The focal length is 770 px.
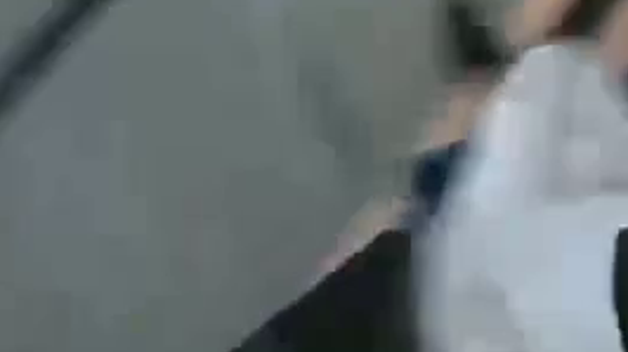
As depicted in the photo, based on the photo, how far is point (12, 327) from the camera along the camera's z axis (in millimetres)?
1353

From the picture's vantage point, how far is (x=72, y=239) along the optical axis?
54.47 inches

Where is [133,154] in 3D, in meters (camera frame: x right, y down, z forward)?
(-0.306, -0.039, 1.416)

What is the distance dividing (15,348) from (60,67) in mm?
516

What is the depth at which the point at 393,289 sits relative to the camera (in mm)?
85

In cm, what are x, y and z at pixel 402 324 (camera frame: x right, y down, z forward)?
(1.0, 1.7, 8.7)

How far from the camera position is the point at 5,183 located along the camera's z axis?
1.462 meters

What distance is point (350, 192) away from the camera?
1.284 metres

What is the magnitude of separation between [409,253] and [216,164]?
1280 millimetres

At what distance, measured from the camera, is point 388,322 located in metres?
0.080

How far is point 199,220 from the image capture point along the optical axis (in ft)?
4.377

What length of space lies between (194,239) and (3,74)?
540mm

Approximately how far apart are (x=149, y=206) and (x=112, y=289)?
146mm

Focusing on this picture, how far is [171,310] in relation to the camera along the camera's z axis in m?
1.292

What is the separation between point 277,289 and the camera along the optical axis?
4.125 feet

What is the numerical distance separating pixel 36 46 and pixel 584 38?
137.0cm

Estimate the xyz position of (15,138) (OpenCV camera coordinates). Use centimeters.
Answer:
(-52.6, -7.1, 149.5)
